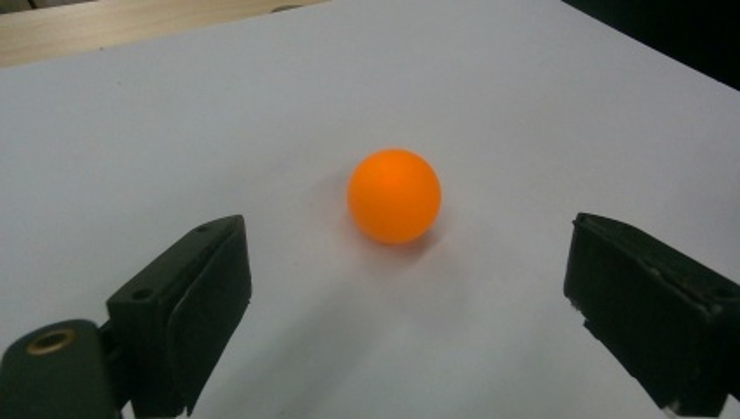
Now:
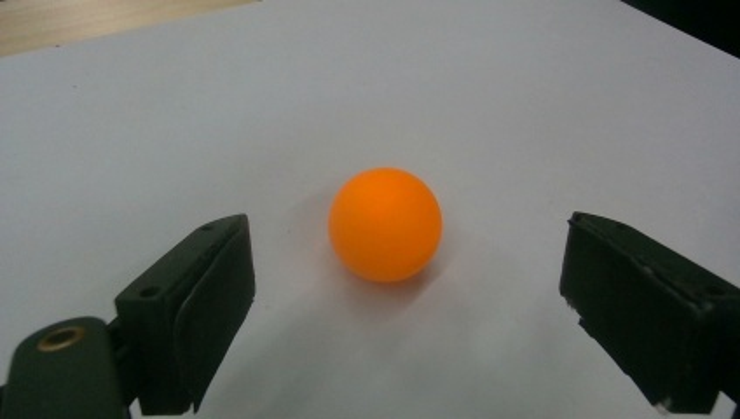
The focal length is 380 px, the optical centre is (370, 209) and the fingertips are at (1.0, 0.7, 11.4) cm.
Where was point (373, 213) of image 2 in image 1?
[385, 184]
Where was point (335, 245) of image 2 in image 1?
[353, 214]
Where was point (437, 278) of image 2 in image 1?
[437, 244]
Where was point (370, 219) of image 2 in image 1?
[383, 189]
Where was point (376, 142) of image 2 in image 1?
[381, 135]
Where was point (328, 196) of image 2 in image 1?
[345, 174]
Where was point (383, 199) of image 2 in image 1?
[393, 174]
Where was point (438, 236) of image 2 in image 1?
[438, 207]
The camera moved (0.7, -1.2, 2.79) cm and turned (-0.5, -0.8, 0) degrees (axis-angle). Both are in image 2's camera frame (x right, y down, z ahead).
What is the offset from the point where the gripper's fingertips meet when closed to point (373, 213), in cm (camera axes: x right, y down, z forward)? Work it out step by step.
Match in image 1: (385, 184)
Lens distortion: small
Without the rotation = (385, 184) rotated by (0.5, 0.8, 0) degrees = (390, 181)
Shift in y = 181 - 213 = -32 px
Pixels from centre = 181 - 209 = -28 px
Depth = (focal length × move down - pixels from centre × move ahead) / shift = (380 × (-1.2) - (-28) × 2.79) / (-32) = (-456 - (-78.12)) / (-32) = -377.88 / (-32) = 11.8 cm
Right of the camera = (x - centre x) × depth / focal length = (373 - 370) × 11.8 / 380 = 0.1 cm
Down from the camera = (y - centre y) × depth / focal length = (213 - 209) × 11.8 / 380 = 0.1 cm
From the fingertips = (right, down, depth) - fingertips = (0.1, 0.1, 11.8) - (1.0, 0.7, 11.4) = (-0.9, -0.6, 0.4) cm
Would closing now pinch that exact spot? maybe
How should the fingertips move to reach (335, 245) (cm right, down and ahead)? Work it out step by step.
Match in image 1: (353, 214)
Lens distortion: small
Without the rotation = (353, 214) rotated by (0.5, 0.8, 0) degrees = (358, 211)
Shift in y = 211 - 245 = -34 px
Pixels from centre = 211 - 209 = 2 px
Depth = (focal length × move down - pixels from centre × move ahead) / shift = (380 × (-1.2) - 2 × 2.79) / (-34) = (-456 - 5.58) / (-34) = -461.58 / (-34) = 13.6 cm
Right of the camera = (x - centre x) × depth / focal length = (335 - 370) × 13.6 / 380 = -1.3 cm
Down from the camera = (y - centre y) × depth / focal length = (245 - 209) × 13.6 / 380 = 1.3 cm
From the fingertips = (right, down, depth) - fingertips = (-1.3, 1.3, 13.6) - (1.0, 0.7, 11.4) = (-2.3, 0.6, 2.2) cm
Would closing now pinch that exact spot? no
